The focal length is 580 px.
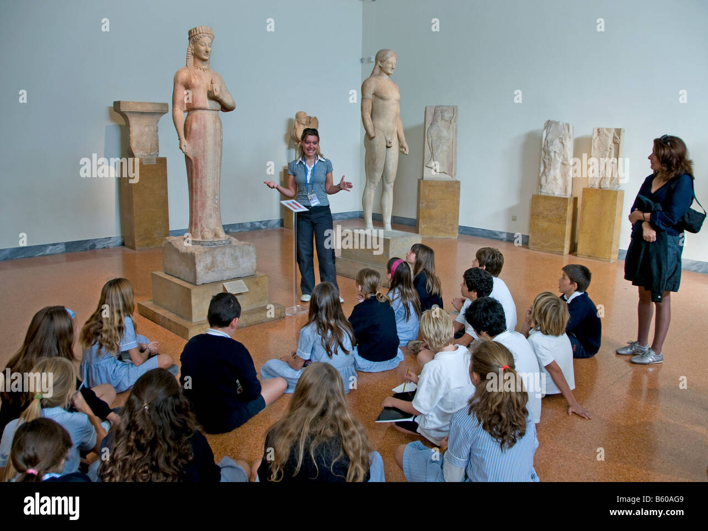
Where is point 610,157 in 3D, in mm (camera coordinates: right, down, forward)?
(3683, -1549, 8353)

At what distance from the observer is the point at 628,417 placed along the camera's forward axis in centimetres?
383

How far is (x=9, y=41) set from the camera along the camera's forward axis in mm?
7525

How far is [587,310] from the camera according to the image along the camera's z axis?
452 cm

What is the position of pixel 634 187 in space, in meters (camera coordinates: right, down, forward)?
(4.04, -1.12, 8.38)

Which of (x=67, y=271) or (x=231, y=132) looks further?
(x=231, y=132)

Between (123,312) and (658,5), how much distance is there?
7884mm

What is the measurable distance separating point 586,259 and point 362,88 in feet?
13.6

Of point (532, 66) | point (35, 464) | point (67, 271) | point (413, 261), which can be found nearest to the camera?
point (35, 464)

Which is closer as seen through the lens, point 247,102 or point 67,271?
point 67,271

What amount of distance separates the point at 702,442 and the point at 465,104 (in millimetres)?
7780

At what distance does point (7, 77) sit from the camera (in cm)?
758

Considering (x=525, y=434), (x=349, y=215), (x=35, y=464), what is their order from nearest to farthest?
1. (x=35, y=464)
2. (x=525, y=434)
3. (x=349, y=215)

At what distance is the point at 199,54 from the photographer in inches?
200

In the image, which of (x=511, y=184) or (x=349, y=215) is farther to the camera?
(x=349, y=215)

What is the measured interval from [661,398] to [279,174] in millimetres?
7981

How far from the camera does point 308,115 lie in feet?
36.5

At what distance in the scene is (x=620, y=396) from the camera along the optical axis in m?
4.13

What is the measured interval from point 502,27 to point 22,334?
8.30 m

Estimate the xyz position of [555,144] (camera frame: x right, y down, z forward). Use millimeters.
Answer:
(3042, -1820, 8783)

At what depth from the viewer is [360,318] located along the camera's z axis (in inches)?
170

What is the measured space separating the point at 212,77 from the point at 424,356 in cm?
308

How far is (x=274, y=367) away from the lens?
418cm
